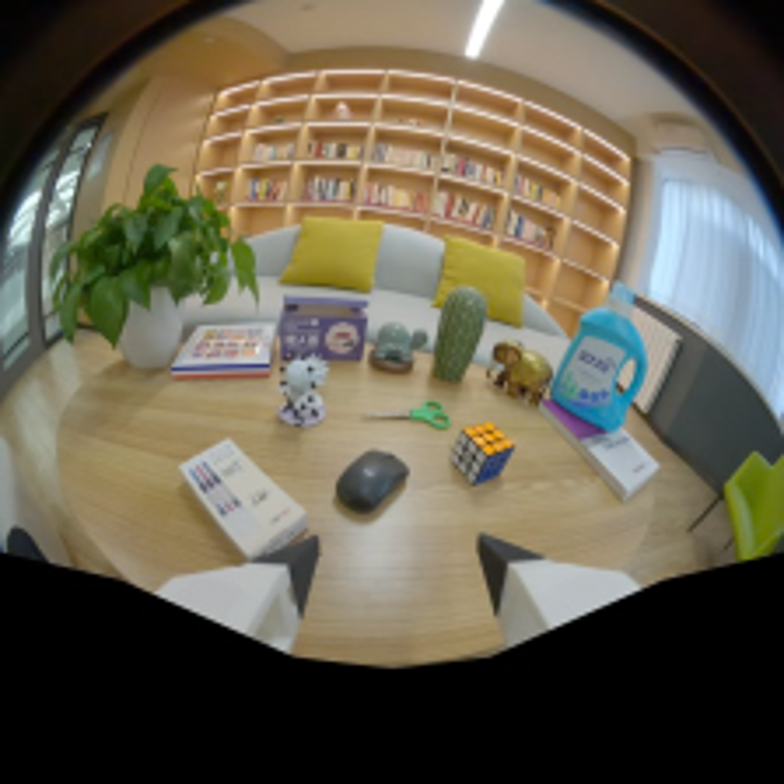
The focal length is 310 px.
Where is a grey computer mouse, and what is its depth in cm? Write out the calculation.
Pixel: (372, 477)
Opposite edges: (352, 462), (387, 497)
Apparent size = √((387 - 352)² + (497 - 462)²) = 49 px
Real size ≈ 5.2 cm
Distance = focal length × real size / apparent size = 310 × 5.2 / 49 = 32.9 cm
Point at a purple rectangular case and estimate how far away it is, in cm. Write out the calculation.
Pixel: (323, 327)
Opposite edges: (281, 329), (365, 329)
Apparent size = 365 - 281 = 84 px
Real size ≈ 15.4 cm
Distance = focal length × real size / apparent size = 310 × 15.4 / 84 = 56.8 cm
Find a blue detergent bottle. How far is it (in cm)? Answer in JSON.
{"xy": [607, 365], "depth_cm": 44.6}
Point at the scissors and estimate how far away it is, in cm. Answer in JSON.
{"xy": [418, 414], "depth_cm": 46.8}
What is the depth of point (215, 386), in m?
0.45
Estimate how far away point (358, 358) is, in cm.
58.7
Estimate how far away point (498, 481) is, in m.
0.38
